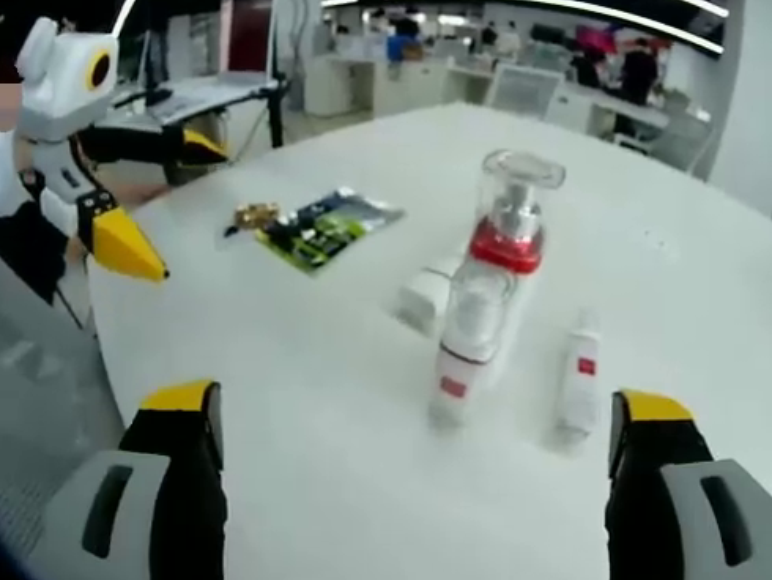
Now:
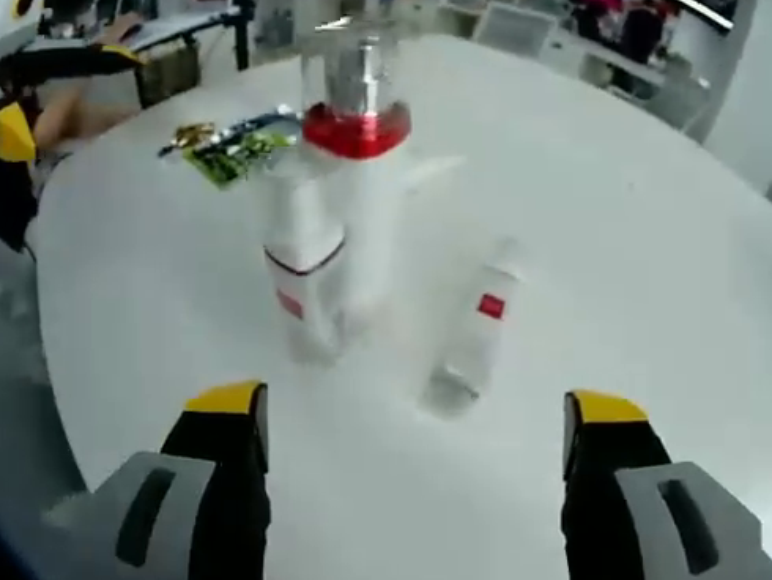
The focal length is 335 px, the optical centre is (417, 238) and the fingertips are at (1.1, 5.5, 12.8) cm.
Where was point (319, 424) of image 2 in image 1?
[466, 477]
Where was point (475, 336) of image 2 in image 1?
[581, 391]
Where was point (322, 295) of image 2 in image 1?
[484, 376]
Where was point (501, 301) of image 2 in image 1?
[592, 361]
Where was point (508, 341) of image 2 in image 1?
[601, 389]
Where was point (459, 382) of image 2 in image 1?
[576, 427]
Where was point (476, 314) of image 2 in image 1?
[578, 374]
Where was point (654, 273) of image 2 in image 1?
[694, 316]
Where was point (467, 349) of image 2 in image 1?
[580, 402]
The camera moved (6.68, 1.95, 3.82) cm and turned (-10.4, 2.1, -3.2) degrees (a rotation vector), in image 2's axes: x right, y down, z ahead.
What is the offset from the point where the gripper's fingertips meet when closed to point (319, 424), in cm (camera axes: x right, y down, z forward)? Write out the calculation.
In image 1: (466, 477)
Lens distortion: too large to triangulate
Estimated depth ~ 15.2 cm
Right of the camera ~ -5.2 cm
Down from the camera ~ 9.9 cm
From the fingertips = (right, down, depth) - fingertips = (-5.2, 9.9, 15.2) - (1.1, 5.5, 12.8) = (-6.3, 4.4, 2.4) cm
Would closing now pinch that exact spot? no
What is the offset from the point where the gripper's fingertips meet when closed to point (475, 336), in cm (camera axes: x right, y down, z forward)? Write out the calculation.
In image 1: (581, 391)
Lens distortion: too large to triangulate
Estimated depth ~ 17.4 cm
Right of the camera ~ 3.1 cm
Down from the camera ~ 5.3 cm
From the fingertips = (right, down, depth) - fingertips = (3.1, 5.3, 17.4) - (1.1, 5.5, 12.8) = (2.0, -0.2, 4.6) cm
Would closing now pinch that exact spot? no
